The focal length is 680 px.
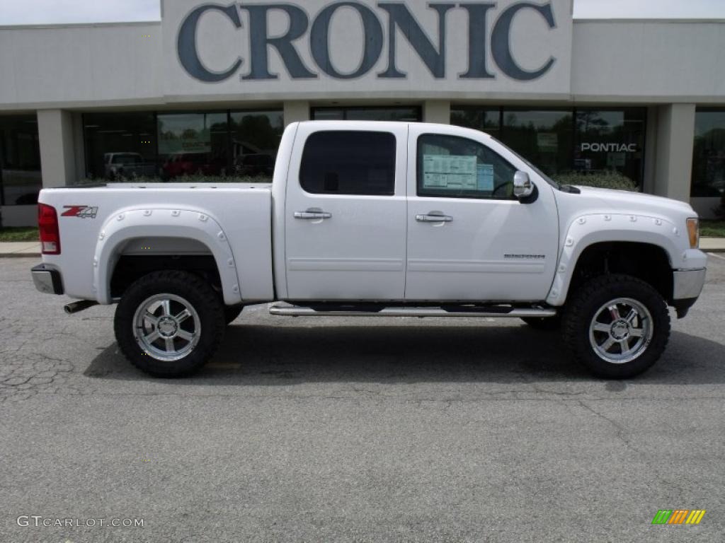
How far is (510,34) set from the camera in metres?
15.8

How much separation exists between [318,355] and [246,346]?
82cm

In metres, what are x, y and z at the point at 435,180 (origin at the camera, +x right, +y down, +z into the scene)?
(0.63, -0.78, 5.83)

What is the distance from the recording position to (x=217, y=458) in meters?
4.28

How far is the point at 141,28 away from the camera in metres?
16.5

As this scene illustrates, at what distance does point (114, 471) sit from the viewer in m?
4.09

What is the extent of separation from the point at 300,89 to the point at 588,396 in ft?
40.1

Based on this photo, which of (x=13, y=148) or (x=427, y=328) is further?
(x=13, y=148)

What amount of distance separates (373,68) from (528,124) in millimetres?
4707

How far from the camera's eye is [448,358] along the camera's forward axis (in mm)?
6512

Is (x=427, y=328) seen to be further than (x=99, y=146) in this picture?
No

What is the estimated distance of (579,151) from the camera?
18.2 meters

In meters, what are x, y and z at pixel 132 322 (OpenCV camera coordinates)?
(-1.94, 0.43, 5.75)

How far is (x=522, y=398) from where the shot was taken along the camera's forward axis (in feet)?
17.7

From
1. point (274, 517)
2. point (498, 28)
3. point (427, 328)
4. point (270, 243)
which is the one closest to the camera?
point (274, 517)

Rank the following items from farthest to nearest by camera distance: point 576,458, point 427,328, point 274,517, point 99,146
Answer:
point 99,146
point 427,328
point 576,458
point 274,517

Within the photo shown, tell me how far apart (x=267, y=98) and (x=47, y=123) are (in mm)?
5897

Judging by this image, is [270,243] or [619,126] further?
[619,126]

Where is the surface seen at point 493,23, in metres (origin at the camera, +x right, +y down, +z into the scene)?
(3.01, -5.72, 15.70)

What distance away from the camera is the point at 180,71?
1614 centimetres

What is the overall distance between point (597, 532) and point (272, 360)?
367 cm

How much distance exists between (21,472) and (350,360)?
3062 millimetres

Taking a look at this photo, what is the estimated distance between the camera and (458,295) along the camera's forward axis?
5.84 m
